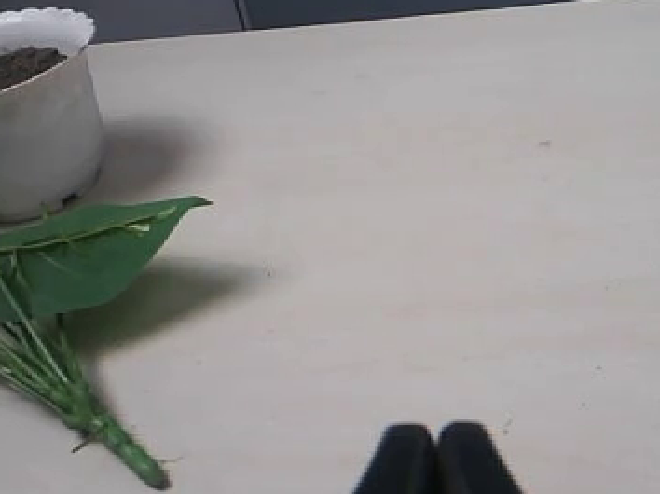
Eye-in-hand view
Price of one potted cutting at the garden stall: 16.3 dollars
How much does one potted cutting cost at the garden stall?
One potted cutting costs 16.3 dollars.
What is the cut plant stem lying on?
A pale tabletop
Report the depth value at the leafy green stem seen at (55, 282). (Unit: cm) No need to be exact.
Approximately 44 cm.
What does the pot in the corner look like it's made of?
Plastic, it seems
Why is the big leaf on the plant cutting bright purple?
The big leaf isn't purple; it's green.
